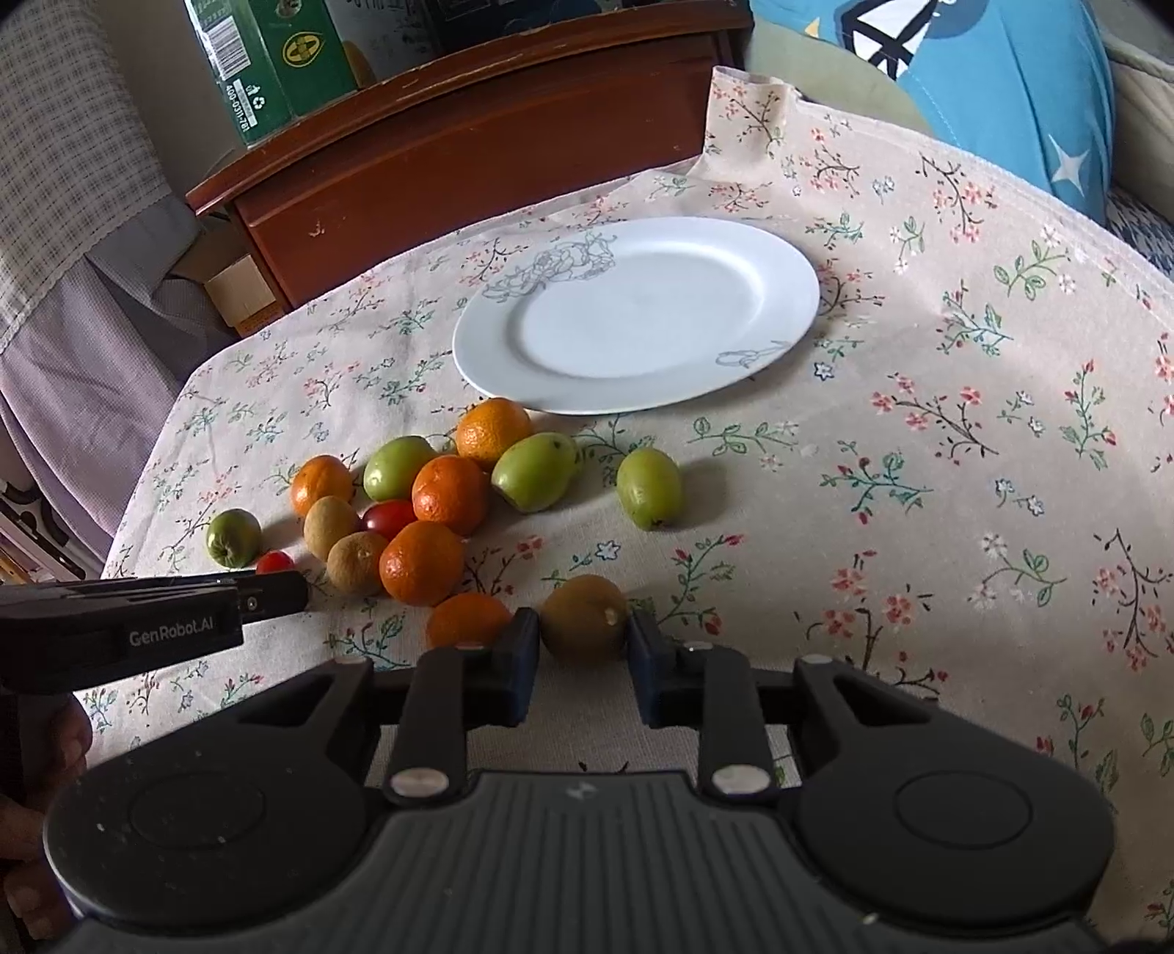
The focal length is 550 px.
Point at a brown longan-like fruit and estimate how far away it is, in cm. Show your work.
Pixel: (585, 618)
Edge pixels: (579, 662), (586, 574)
Span in the image = √((586 - 579)² + (662 - 574)²) = 88 px
Physical span ≈ 2.3 cm
Distance = focal length · physical span / span in the image = 550 · 2.3 / 88 = 14.4 cm
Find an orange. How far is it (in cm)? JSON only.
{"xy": [467, 618], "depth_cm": 15.0}
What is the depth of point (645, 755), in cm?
14.4
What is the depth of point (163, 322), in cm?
48.1
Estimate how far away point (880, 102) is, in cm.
21.2
